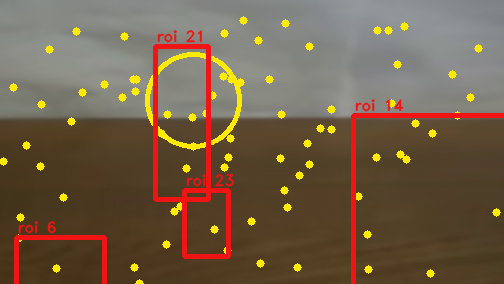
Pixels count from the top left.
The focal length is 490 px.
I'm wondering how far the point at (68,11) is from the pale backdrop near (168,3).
I'd say 118 mm.
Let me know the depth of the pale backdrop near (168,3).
Looks like 583 mm.
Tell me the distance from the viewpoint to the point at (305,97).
It's 672 mm away.
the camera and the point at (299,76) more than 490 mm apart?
yes
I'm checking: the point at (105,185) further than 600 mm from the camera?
no
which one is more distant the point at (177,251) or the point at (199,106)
Farther: the point at (199,106)
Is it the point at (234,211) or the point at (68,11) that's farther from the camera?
The point at (68,11), by depth.
